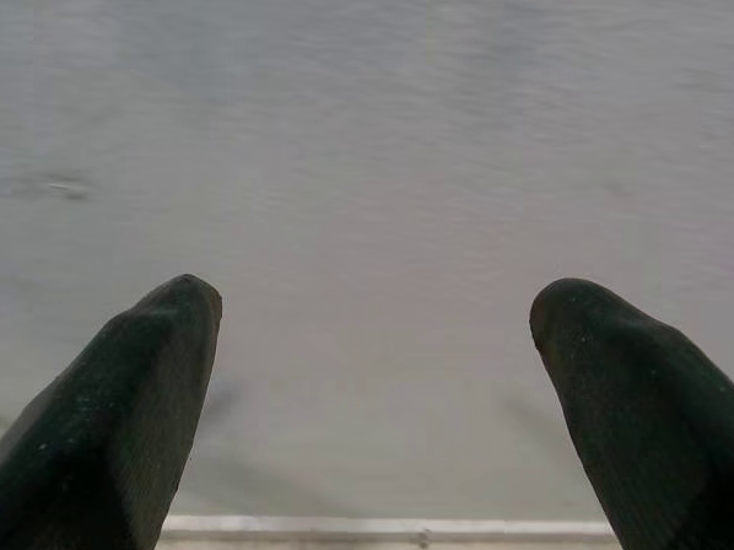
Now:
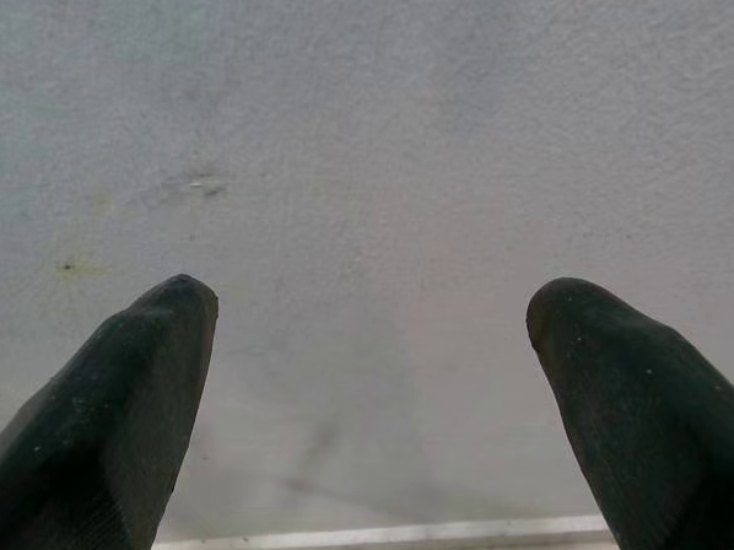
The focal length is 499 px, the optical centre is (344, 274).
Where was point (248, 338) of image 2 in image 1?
hidden
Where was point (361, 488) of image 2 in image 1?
[190, 481]
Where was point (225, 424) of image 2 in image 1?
hidden
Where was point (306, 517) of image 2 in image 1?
hidden
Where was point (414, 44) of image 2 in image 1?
[318, 152]
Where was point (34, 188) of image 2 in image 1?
out of view
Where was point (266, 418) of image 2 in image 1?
hidden
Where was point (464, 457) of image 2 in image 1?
[293, 464]
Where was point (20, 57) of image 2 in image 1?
out of view
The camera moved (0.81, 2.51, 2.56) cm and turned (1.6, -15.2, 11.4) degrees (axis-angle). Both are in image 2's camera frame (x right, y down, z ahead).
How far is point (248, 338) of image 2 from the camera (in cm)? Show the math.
In image 1: hidden, so can't triangulate
Estimated depth ≈ 23.8 cm
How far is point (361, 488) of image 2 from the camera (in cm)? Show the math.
In image 1: (190, 481)
Lens distortion: small
With the camera's turn undone = (190, 481) rotated by (-1.6, 15.2, -11.4) degrees = (369, 503)
Disparity in y = 503 − 488 = 15 px
Pixels from centre = 503 − 274 = 229 px
Depth = (focal length × move down − pixels from centre × move ahead) / disparity = (499 × 2.51 − 229 × 2.56) / 15 = (1252.49 − 586.24) / 15 = 666.25 / 15 = 44.4 cm
